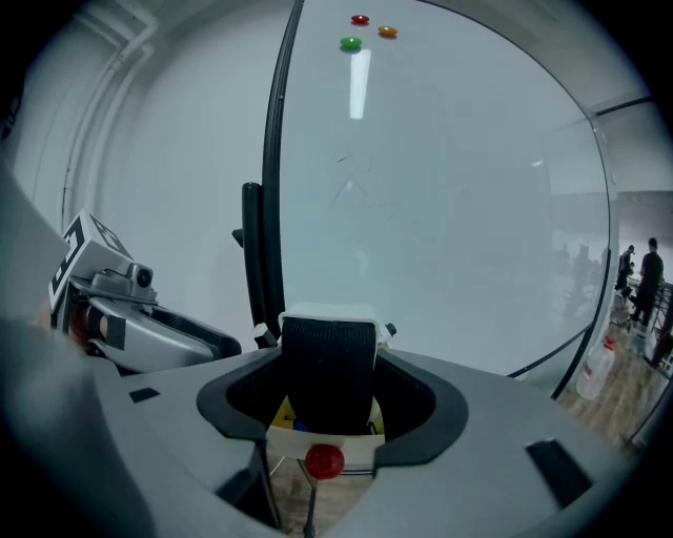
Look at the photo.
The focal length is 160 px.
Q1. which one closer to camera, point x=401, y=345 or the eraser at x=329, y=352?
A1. the eraser at x=329, y=352

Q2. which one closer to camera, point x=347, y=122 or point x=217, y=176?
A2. point x=347, y=122

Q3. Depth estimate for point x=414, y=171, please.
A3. 5.5 inches

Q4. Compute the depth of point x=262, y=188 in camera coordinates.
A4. 5.9 inches

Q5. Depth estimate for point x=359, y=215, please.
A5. 6.0 inches

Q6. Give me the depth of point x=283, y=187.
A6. 6.0 inches

